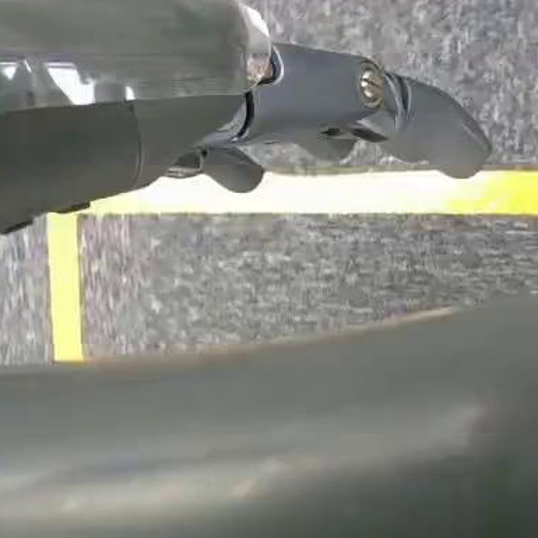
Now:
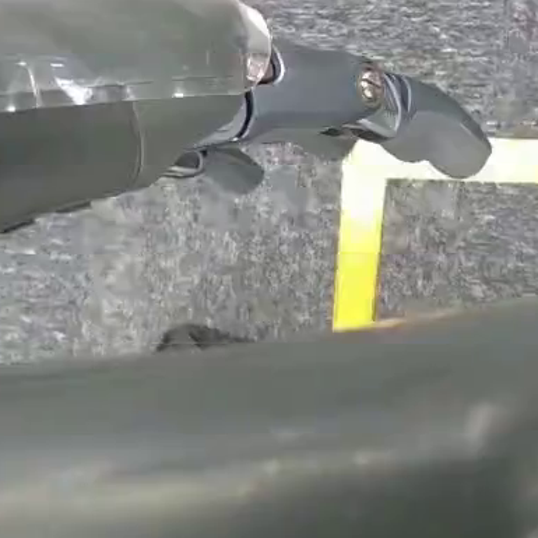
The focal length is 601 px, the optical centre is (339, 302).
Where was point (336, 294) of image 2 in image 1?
hidden
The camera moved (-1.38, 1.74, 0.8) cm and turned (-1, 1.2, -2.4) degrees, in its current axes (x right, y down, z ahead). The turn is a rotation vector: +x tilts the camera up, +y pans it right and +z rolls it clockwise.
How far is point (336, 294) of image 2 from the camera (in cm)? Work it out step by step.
Match in image 1: hidden, so can't triangulate
Depth ≈ 53.3 cm
